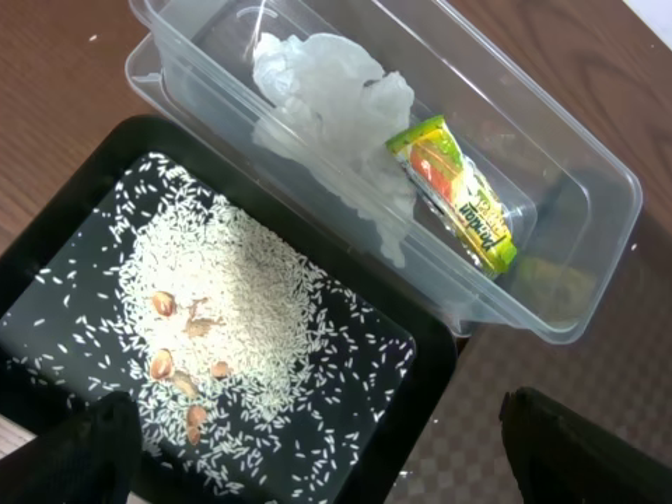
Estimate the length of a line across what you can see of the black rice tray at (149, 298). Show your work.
True span: about 28.5 cm
Opposite edges: (27, 231), (395, 474)
Span in the image = sqrt((395 - 27)^2 + (474 - 231)^2) = 441 px
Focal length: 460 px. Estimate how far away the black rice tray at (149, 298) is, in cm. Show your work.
Depth = focal length * true span / span in the image = 460 * 28.5 / 441 = 29.7 cm
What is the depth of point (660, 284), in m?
0.43
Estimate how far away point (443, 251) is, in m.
0.27
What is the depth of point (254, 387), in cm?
31.2
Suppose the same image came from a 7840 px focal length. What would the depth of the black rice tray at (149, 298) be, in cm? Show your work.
Depth = focal length * true span / span in the image = 7840 * 28.5 / 441 = 506.7 cm
